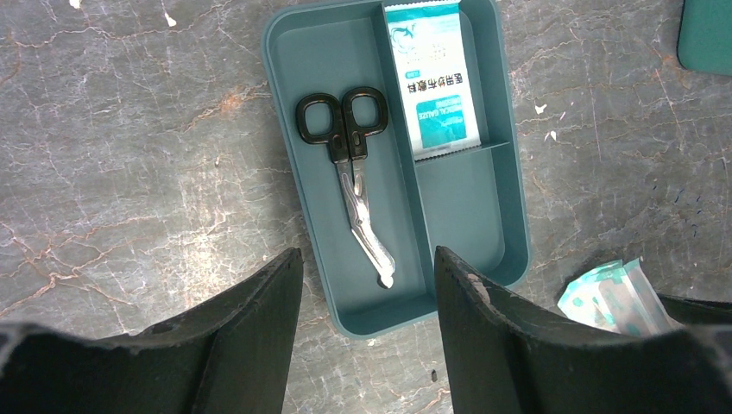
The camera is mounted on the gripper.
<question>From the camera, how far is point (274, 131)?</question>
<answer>~9.7 inches.</answer>
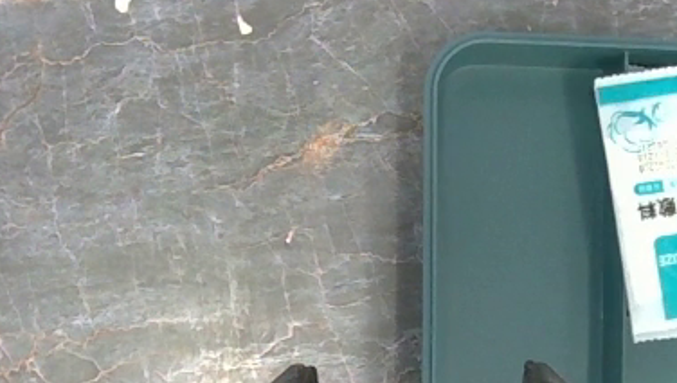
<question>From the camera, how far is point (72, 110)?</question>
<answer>~12.8 inches.</answer>
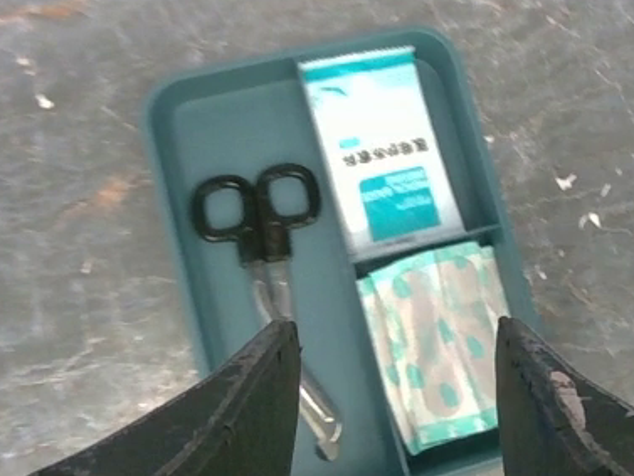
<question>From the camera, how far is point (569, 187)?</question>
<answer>~14.7 inches.</answer>
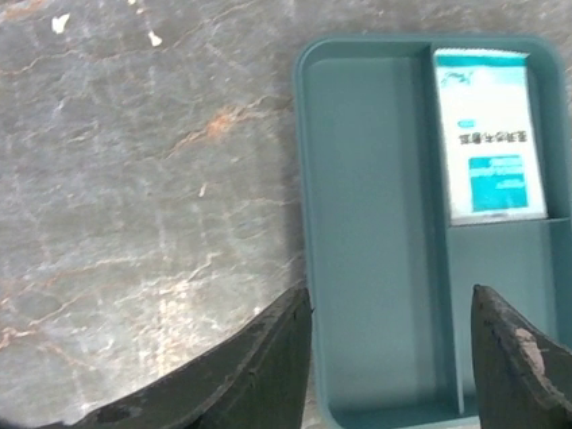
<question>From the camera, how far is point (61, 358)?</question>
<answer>~12.8 inches.</answer>
